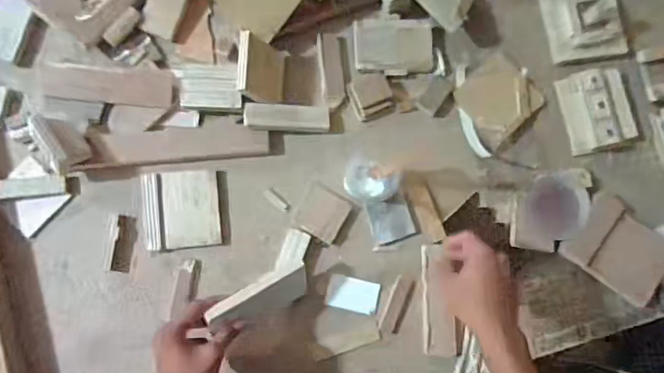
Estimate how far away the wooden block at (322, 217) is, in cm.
62.9
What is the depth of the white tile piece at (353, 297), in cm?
63.3
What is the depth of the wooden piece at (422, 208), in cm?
64.2
